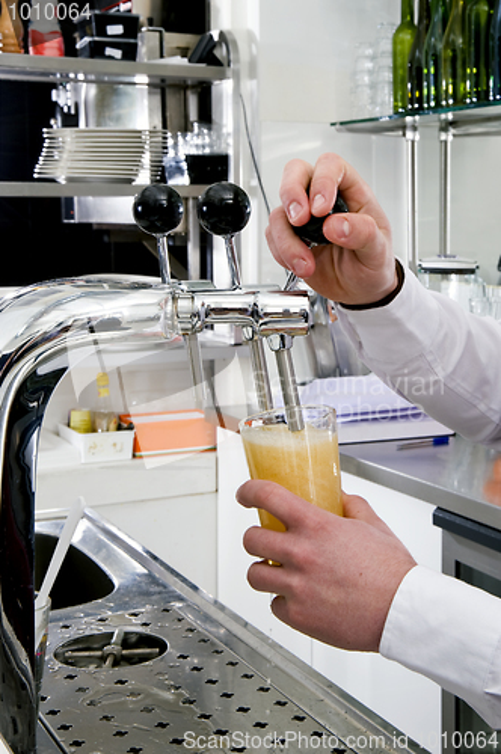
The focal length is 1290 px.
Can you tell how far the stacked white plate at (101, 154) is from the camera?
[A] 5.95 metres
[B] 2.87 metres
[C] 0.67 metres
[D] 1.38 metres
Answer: B
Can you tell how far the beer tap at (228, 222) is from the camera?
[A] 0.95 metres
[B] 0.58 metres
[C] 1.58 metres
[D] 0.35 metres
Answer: A
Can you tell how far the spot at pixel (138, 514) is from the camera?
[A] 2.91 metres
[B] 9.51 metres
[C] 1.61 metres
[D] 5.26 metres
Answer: A
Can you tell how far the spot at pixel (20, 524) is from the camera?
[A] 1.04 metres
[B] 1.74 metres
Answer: A
